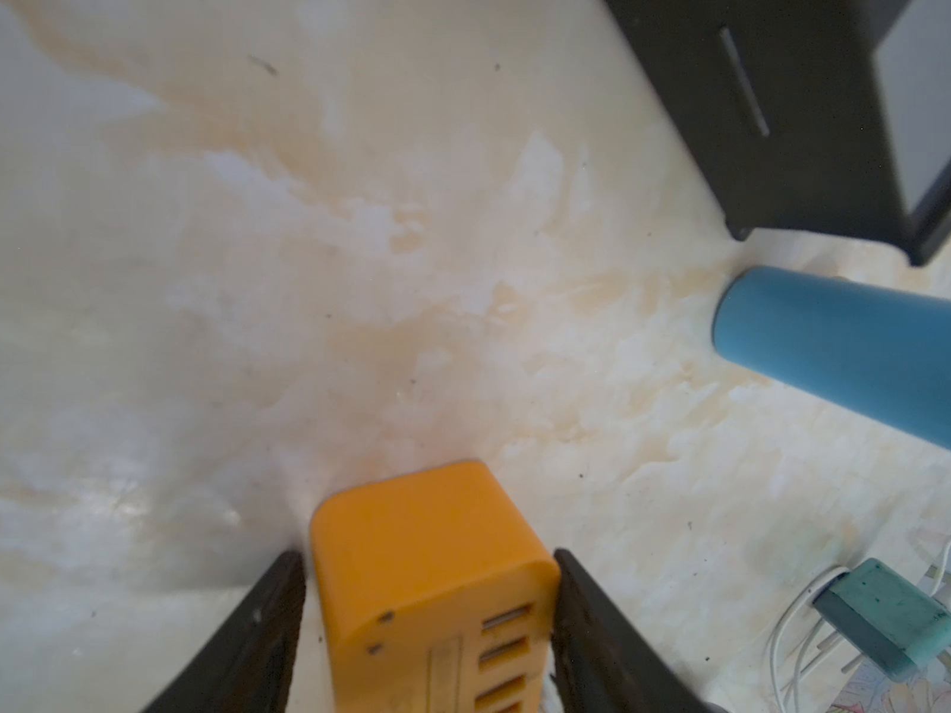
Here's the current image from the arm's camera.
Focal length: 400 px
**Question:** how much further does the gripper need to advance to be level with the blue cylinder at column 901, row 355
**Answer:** Roughly 1.5 cm.

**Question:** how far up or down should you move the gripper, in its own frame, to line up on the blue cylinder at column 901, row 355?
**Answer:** Move the gripper 4.7 cm up.

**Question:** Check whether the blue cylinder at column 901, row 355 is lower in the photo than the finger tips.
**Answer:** No.

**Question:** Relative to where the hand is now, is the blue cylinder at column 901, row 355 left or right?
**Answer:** Hmm, right.

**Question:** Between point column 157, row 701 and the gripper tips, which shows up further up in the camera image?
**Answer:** The gripper tips are further up in the camera image.

